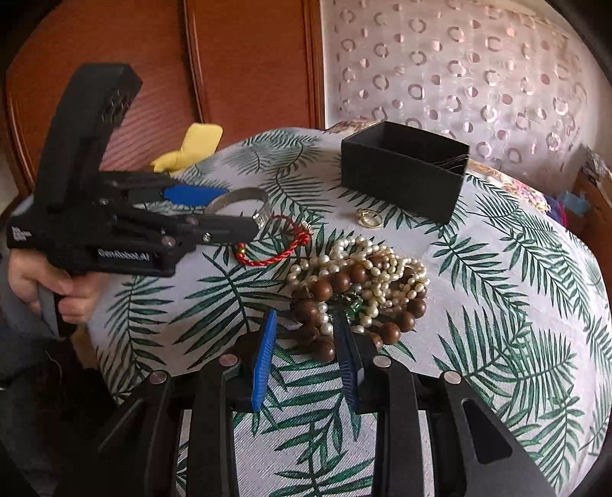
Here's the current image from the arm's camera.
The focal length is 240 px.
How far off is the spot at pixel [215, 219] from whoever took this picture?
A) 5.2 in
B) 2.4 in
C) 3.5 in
A
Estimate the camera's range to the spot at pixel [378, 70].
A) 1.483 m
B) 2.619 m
A
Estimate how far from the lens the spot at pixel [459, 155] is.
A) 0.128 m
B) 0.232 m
B
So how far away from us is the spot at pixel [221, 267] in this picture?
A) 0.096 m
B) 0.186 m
B
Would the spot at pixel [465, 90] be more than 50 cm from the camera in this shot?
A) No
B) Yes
B
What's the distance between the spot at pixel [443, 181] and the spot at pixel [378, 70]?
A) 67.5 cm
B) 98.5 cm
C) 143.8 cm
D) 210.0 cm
D
